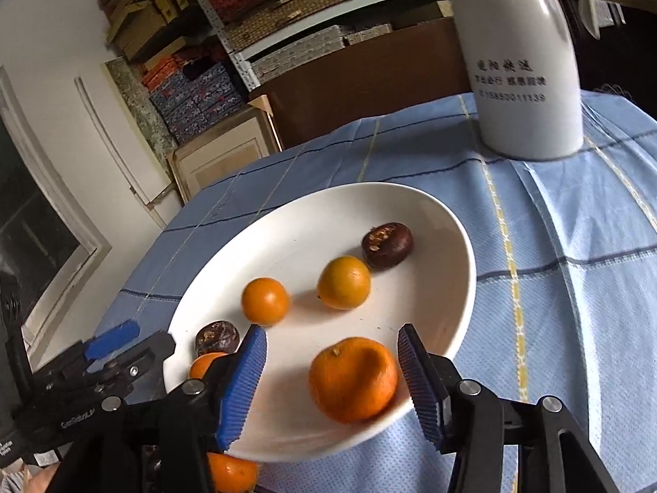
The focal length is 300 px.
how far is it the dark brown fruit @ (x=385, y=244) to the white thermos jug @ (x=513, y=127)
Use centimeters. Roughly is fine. My estimate is 20 centimeters.
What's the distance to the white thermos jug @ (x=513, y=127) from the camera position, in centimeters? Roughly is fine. Roughly 25 centimeters.
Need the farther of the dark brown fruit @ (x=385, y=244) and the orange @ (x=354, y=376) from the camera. The dark brown fruit sits farther back.
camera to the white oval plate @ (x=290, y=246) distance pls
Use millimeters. Maybe 304 millimeters.
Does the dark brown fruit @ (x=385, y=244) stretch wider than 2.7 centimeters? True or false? True
